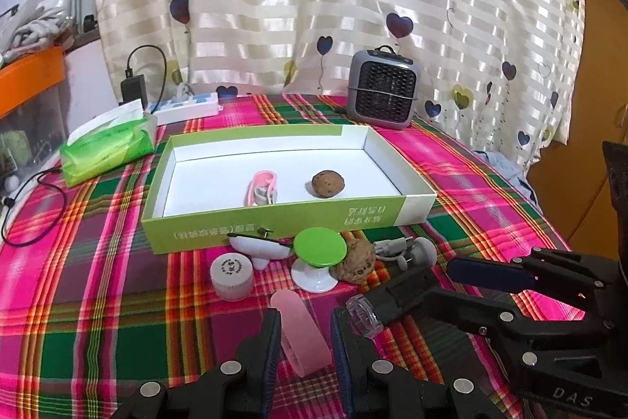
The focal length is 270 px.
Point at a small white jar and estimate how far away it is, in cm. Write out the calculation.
Position in the image: (232, 276)
Edge pixels: (226, 253), (238, 300)
Size in the image = √((238 − 226)² + (300 − 253)²) = 49 px
True size ≈ 3.1 cm
Distance = focal length × true size / size in the image = 270 × 3.1 / 49 = 17.1 cm
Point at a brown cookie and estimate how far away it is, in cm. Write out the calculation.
Position in the image: (327, 183)
Edge pixels: (312, 188), (343, 178)
Size in the image = √((343 − 312)² + (188 − 178)²) = 33 px
True size ≈ 3.0 cm
Distance = focal length × true size / size in the image = 270 × 3.0 / 33 = 24.5 cm
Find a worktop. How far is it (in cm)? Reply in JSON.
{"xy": [88, 300], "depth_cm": 14.8}
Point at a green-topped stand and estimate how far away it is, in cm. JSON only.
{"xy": [320, 261], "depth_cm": 15.7}
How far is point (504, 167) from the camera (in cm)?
53.4
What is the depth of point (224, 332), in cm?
15.1
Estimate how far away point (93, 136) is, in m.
0.24
